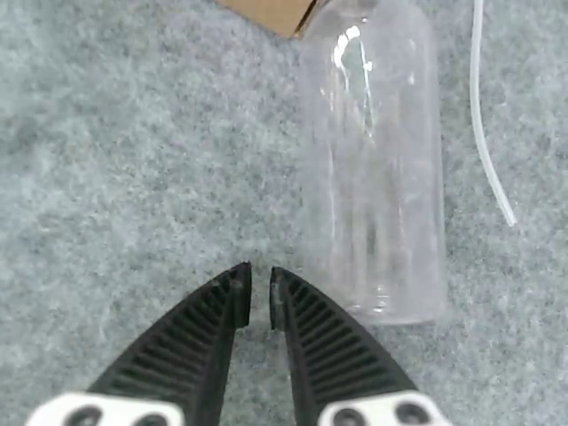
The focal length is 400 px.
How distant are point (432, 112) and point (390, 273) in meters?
0.066

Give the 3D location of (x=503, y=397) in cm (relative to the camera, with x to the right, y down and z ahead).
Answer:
(8.5, 7.3, 16.1)

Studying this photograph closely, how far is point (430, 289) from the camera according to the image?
155 millimetres

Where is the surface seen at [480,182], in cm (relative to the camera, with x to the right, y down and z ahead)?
(7.6, -1.3, 16.2)

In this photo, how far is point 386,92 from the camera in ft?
0.473

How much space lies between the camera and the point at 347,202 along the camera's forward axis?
0.461ft

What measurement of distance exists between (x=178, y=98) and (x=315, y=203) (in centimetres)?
5.9

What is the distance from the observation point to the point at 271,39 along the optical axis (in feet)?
0.474

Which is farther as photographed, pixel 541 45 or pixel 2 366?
pixel 541 45

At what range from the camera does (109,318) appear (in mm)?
129

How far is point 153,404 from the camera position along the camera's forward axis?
7.5cm

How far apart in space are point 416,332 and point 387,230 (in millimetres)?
43

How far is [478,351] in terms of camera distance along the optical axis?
0.159 m

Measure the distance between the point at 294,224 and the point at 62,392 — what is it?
0.091 meters

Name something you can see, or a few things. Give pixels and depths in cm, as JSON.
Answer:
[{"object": "topless bottle", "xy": [373, 160], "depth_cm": 14.2}]

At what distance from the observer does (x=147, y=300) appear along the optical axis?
0.131 meters
